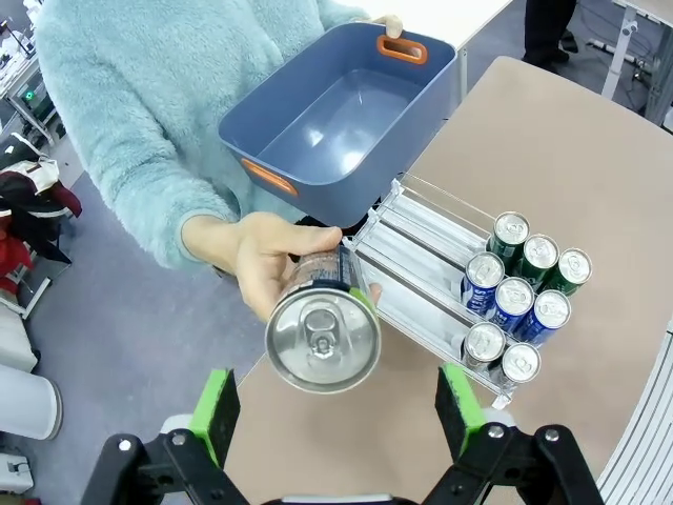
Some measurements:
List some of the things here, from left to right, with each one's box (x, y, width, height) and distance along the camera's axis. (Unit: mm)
white can rack: [346, 175, 167, 234]; 662 mm
blue soda can: [462, 252, 43, 64]; 473 mm
blue soda can: [487, 278, 47, 54]; 448 mm
green soda can: [487, 211, 43, 61]; 487 mm
green soda can: [514, 234, 45, 57]; 460 mm
blue soda can: [516, 290, 55, 55]; 427 mm
green soda can: [543, 248, 49, 49]; 441 mm

